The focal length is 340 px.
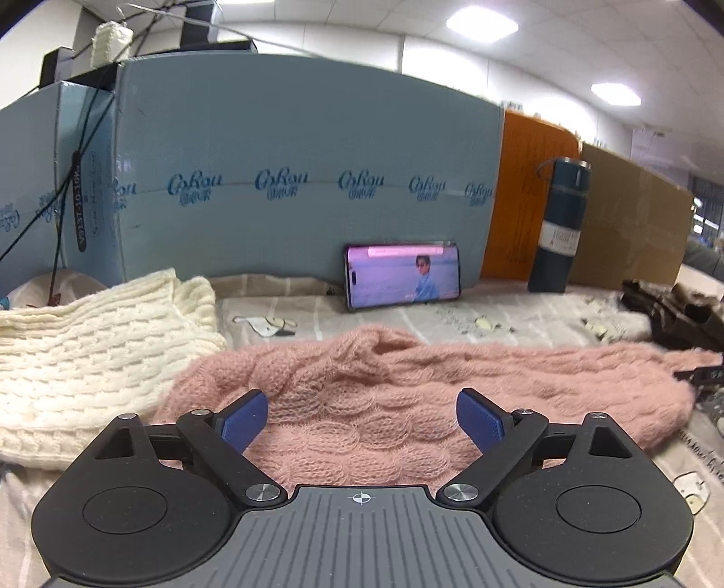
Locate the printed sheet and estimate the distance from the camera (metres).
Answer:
[475, 317], 0.377 metres

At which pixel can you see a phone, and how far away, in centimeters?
[403,276], 39.1 centimeters

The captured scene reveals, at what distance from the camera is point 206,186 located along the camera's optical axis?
0.910 feet

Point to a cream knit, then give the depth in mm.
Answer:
(91,352), 183 mm

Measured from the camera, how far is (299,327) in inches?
12.28

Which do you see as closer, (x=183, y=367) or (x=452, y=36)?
(x=183, y=367)

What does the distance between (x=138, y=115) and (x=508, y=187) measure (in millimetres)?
504

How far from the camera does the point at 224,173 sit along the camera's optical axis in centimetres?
28.0

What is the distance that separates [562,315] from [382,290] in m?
0.250

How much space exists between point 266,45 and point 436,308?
3.970 metres

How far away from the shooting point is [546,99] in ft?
11.527

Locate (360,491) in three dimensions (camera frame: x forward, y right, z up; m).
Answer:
(0.061, -0.001, -0.036)

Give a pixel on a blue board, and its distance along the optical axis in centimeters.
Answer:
(294,190), 31.6 centimeters

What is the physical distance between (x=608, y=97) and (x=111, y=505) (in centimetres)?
554.7

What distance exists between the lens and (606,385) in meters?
0.234

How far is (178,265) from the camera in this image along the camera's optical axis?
29.3 cm

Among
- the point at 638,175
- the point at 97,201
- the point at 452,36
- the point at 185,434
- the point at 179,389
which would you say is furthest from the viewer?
the point at 452,36

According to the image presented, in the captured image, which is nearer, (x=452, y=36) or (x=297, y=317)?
(x=297, y=317)

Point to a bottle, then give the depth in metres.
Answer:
(561, 227), 0.428 metres

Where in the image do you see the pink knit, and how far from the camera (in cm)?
(408, 393), 17.7 cm

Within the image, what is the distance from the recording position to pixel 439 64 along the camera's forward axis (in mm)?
3166

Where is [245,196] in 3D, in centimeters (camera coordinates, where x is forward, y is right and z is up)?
(29.8, -11.3, 11.0)

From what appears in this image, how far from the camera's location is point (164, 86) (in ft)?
0.711
